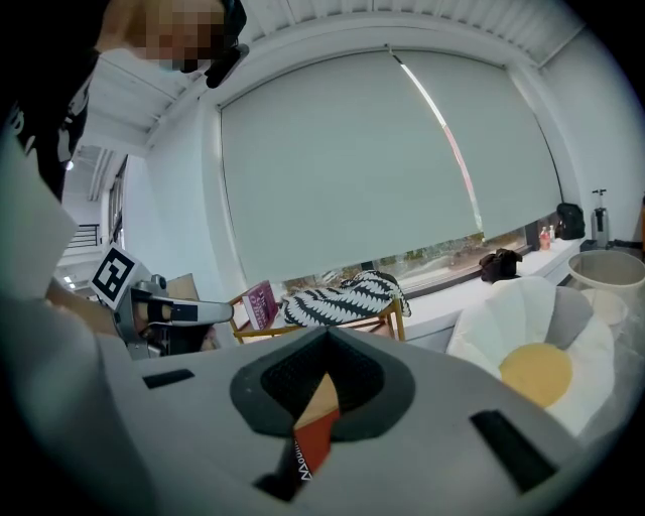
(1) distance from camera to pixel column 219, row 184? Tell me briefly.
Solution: The camera is separated from pixel column 219, row 184 by 1013 millimetres.
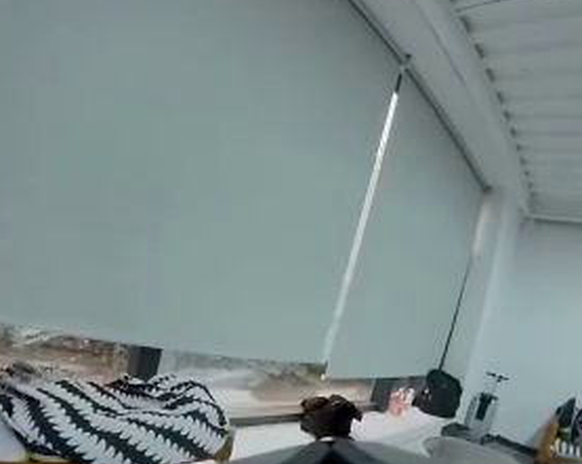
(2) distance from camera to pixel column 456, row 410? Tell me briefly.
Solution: The camera is separated from pixel column 456, row 410 by 2148 millimetres.
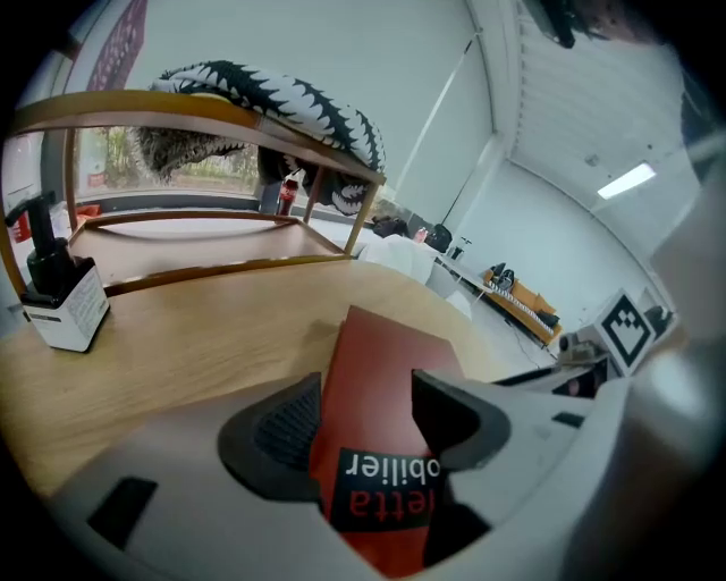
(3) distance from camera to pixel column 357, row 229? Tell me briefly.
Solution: The camera is separated from pixel column 357, row 229 by 447 millimetres.
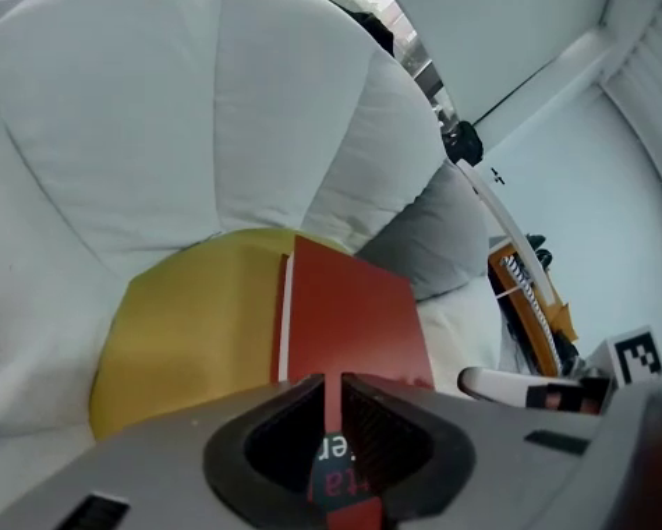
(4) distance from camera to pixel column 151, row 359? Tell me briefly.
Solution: The camera is separated from pixel column 151, row 359 by 113 millimetres.
